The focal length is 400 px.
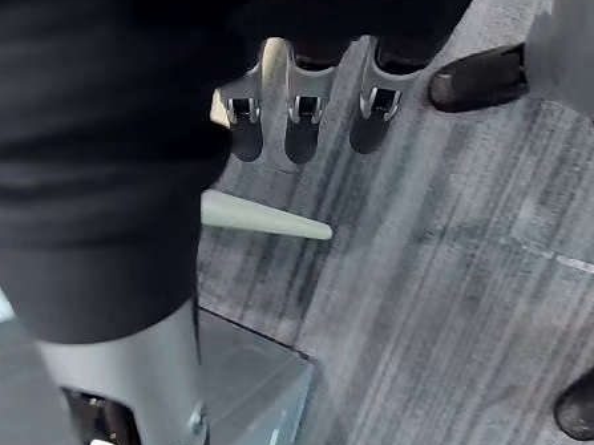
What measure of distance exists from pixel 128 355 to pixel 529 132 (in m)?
0.612

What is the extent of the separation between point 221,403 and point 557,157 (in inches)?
20.81

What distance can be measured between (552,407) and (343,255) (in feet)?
1.145

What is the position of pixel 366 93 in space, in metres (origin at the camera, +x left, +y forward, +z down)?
(-0.025, 0.146, -0.047)

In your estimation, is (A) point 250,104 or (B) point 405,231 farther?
(B) point 405,231

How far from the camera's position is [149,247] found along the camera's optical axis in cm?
6.0

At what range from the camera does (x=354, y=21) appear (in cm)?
8.2

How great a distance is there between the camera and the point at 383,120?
0.518 feet

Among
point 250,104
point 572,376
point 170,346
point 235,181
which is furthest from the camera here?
point 235,181

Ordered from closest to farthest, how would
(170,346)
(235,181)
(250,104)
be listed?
(170,346)
(250,104)
(235,181)

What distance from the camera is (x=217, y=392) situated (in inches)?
18.90

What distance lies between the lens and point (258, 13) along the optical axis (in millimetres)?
64

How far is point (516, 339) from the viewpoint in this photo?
57.6cm

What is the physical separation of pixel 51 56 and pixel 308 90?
11.1 cm

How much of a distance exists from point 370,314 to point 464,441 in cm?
22.3

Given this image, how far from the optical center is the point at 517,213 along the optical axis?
1.851 feet

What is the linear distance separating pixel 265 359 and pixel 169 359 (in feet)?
1.783

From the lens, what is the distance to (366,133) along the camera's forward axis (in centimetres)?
16.8

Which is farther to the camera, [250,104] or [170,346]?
[250,104]

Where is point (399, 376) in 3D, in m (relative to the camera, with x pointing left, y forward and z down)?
(-0.155, 0.627, 0.235)

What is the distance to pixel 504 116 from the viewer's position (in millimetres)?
560

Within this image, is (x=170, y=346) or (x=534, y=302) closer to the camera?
(x=170, y=346)

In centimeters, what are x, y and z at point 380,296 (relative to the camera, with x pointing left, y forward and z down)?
(-12.8, 62.8, 11.5)
